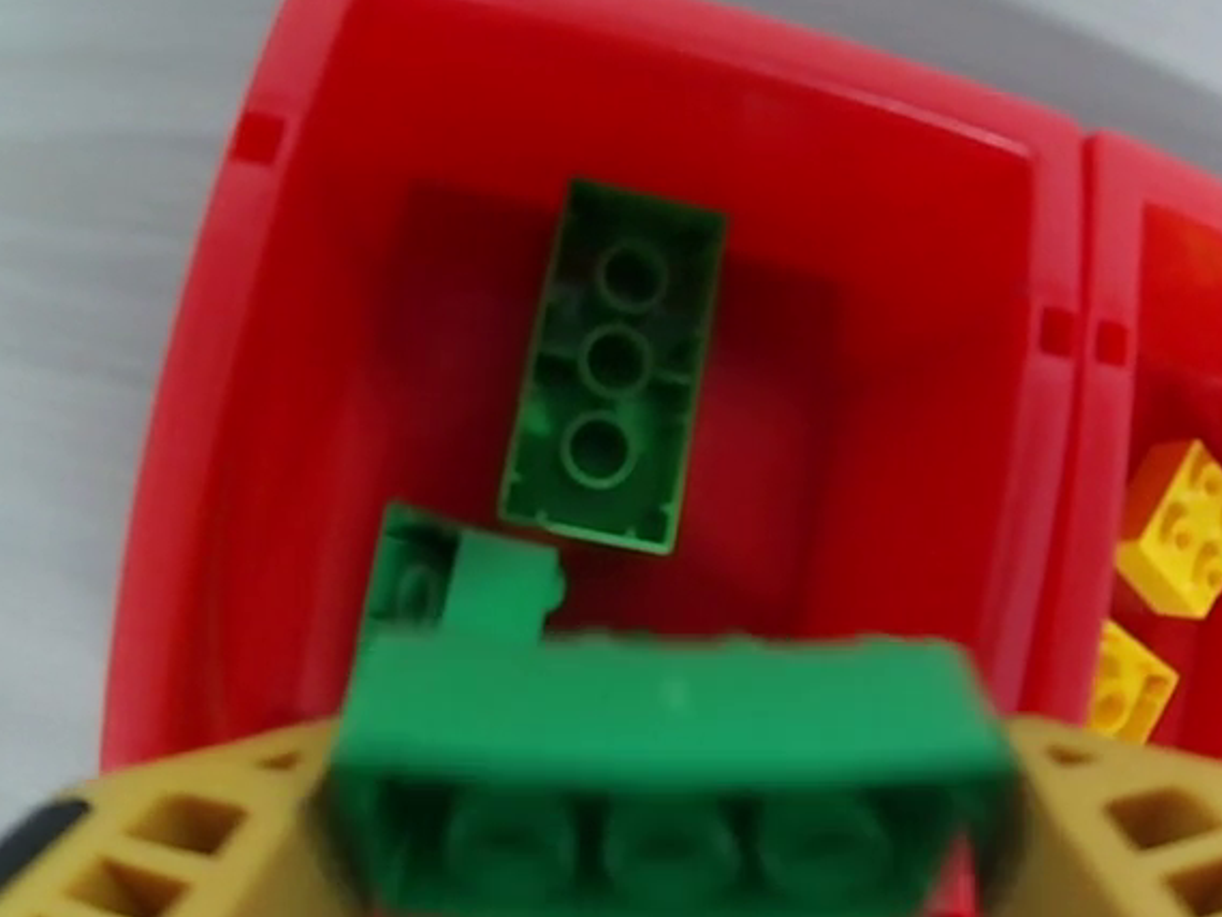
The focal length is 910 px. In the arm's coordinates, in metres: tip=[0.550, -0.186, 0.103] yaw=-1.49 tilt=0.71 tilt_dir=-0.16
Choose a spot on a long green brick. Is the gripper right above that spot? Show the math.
Long green brick: at (668, 741)
Spot straight below the gripper: (674, 782)
Error right in the picture ~ -0.004 m
Error up in the picture ~ 0.009 m
Picture right, in the arm's axes = (cos(yaw), sin(yaw)) = (cos(-1.49), sin(-1.49)) = (0.081, -0.997)
Picture up, in the arm's axes = (-sin(yaw), cos(yaw)) = (0.997, 0.081)
Move = error right * picture right + error up * picture up = -0.004 * (0.081, -0.997) + 0.009 * (0.997, 0.081) = (0.009, 0.005) m
New position = tip + move = (0.550, -0.186) + (0.009, 0.005) = (0.559, -0.181) m
Distance to move = sqrt(0.009**2 + 0.005**2) = 0.010 m
Lined up (within 0.02 m)? 0.010 < 0.02, so yes
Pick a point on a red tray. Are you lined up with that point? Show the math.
Red tray: at (282, 166)
Spot straight below the gripper: (674, 782)
Error right in the picture ~ -0.047 m
Error up in the picture ~ 0.071 m
Picture right, in the arm's axes = (cos(yaw), sin(yaw)) = (cos(-1.49), sin(-1.49)) = (0.081, -0.997)
Picture up, in the arm's axes = (-sin(yaw), cos(yaw)) = (0.997, 0.081)
Move = error right * picture right + error up * picture up = -0.047 * (0.081, -0.997) + 0.071 * (0.997, 0.081) = (0.067, 0.053) m
New position = tip + move = (0.550, -0.186) + (0.067, 0.053) = (0.617, -0.133) m
Distance to move = sqrt(0.067**2 + 0.053**2) = 0.085 m
Lined up (within 0.02 m)? 0.085 >= 0.02, so no
